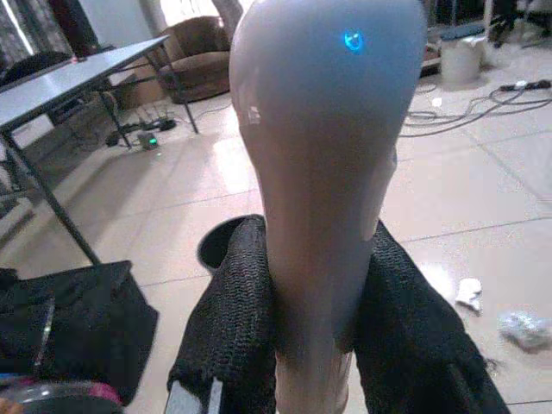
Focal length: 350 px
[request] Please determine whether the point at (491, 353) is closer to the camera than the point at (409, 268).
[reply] No.
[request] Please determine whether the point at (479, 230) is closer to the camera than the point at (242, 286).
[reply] No.
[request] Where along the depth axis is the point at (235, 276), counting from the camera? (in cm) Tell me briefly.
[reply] Measured from the camera, the point at (235, 276) is 6.5 cm away.
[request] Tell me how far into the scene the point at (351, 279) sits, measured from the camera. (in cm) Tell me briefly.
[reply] In this image, the depth of the point at (351, 279) is roughly 6.3 cm.
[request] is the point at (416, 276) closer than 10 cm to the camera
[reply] Yes.
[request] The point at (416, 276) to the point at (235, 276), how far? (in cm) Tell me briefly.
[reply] The distance from the point at (416, 276) to the point at (235, 276) is 3.5 cm.
